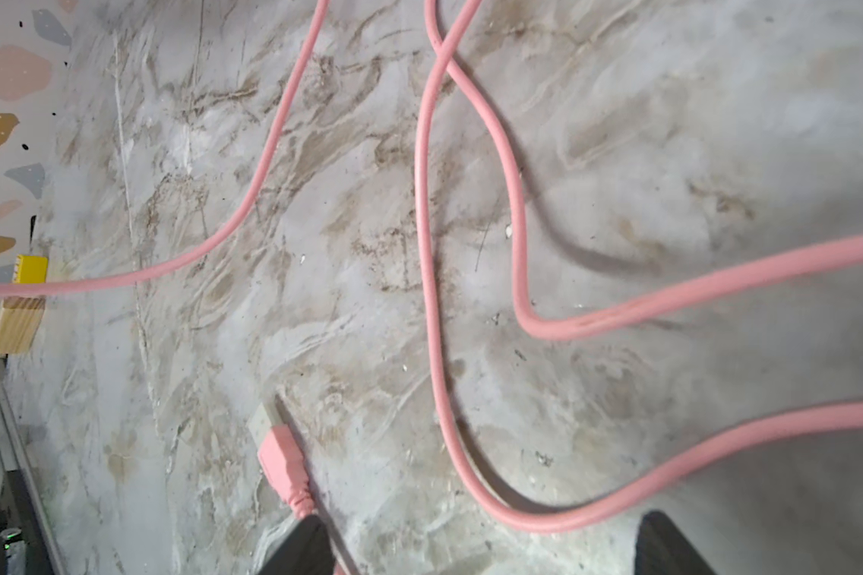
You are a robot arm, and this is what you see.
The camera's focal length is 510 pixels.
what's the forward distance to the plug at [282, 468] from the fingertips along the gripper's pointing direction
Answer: 0.08 meters
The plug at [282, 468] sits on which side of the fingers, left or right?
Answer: left
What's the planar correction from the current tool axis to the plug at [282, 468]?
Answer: left by 0.07 meters and down by 0.07 meters
